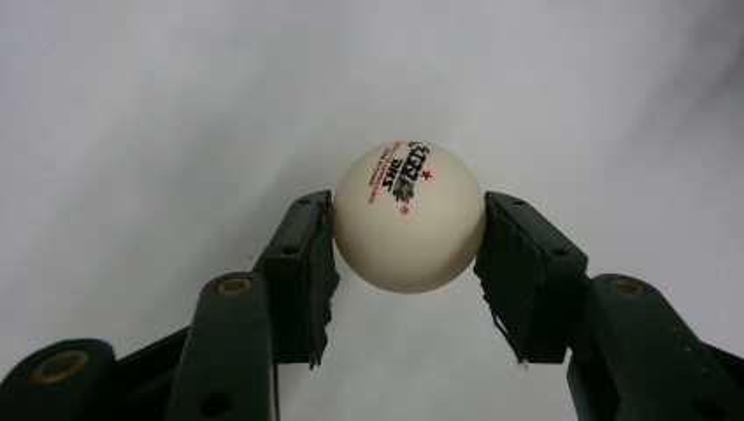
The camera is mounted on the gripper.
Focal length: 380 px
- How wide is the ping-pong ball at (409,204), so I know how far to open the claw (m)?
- approx. 0.037 m
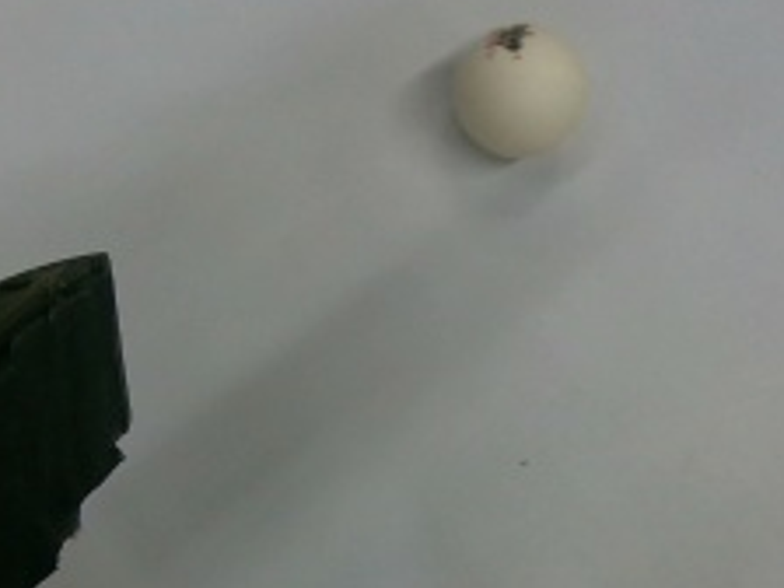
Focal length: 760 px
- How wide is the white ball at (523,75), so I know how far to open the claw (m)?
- approx. 0.038 m
